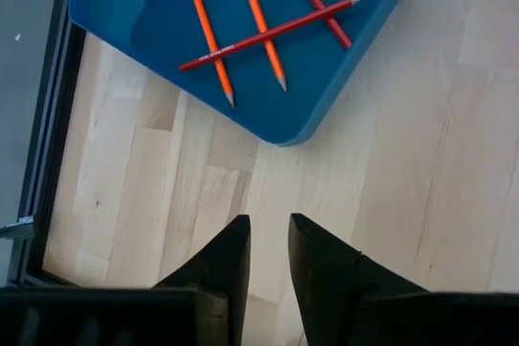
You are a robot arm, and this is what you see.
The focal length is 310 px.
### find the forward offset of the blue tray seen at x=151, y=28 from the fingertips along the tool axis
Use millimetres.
271

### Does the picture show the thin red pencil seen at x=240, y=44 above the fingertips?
yes

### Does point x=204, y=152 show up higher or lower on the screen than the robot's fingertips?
higher

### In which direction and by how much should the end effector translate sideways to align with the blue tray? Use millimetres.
107 left

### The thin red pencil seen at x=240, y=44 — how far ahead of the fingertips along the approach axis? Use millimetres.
211

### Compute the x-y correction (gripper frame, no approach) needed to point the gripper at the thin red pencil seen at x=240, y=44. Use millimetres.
10 left, 71 up

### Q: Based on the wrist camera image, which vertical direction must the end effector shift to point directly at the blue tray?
up

